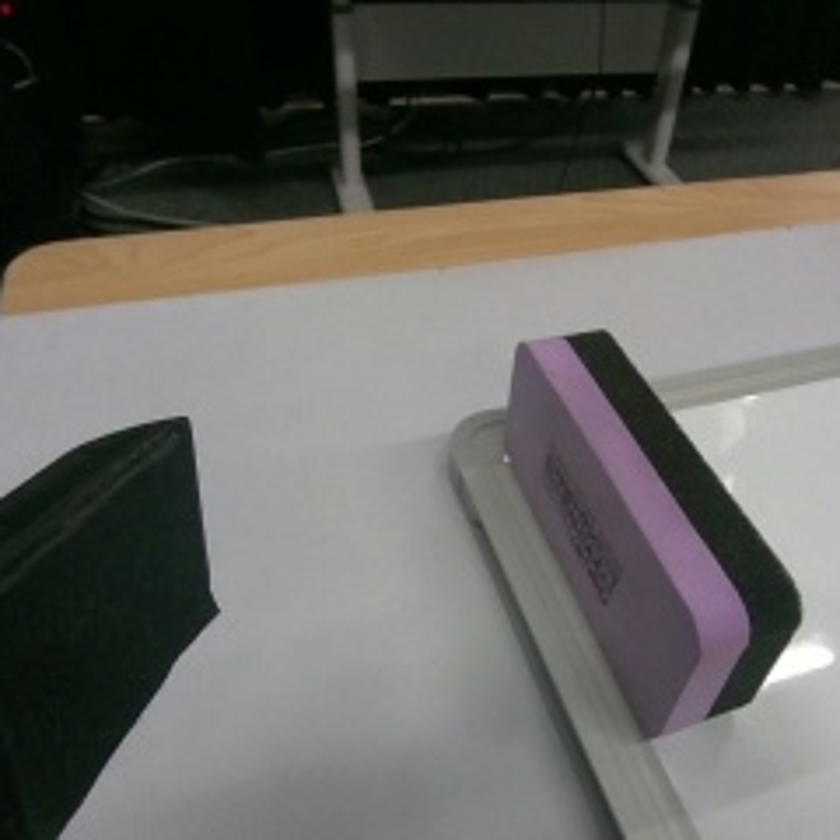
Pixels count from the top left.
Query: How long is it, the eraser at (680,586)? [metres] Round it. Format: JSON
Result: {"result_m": 0.11}
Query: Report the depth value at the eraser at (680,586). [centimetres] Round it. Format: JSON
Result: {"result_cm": 16}
